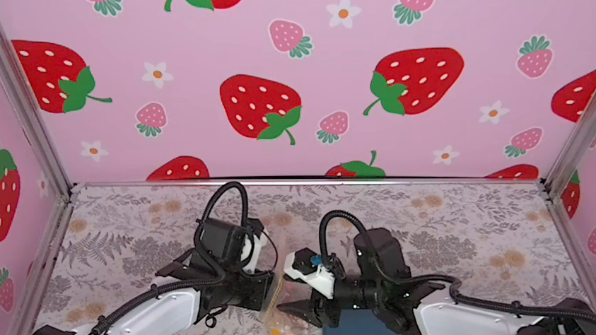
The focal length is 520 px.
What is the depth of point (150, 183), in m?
1.28
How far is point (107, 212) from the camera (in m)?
1.19
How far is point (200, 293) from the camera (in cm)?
65.7
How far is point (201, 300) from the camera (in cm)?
66.2
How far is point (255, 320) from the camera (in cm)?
101.5
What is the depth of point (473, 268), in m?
1.09
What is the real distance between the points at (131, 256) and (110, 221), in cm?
12.0
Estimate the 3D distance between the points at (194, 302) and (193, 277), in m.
0.04
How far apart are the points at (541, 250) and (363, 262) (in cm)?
57.3
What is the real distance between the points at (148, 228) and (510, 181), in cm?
88.2
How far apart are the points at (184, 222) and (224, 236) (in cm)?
46.8
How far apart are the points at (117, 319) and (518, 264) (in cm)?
87.5
